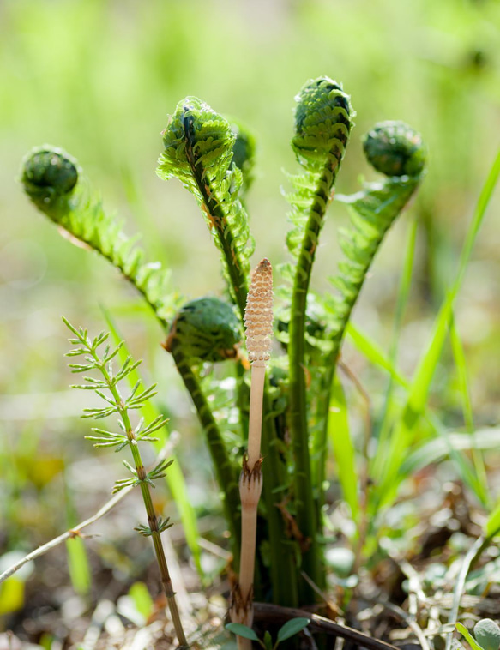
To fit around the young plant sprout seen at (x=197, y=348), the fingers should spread 19 millimeters.
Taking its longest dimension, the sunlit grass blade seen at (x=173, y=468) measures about 117 millimeters.
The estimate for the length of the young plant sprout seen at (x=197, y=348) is 86 millimeters.
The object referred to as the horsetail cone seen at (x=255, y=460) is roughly 116 millimeters long.
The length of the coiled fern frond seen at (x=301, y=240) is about 167 millimeters.
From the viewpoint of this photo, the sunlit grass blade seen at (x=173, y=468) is 382 millimeters away.
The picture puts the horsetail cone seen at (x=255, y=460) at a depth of 286 millimeters.
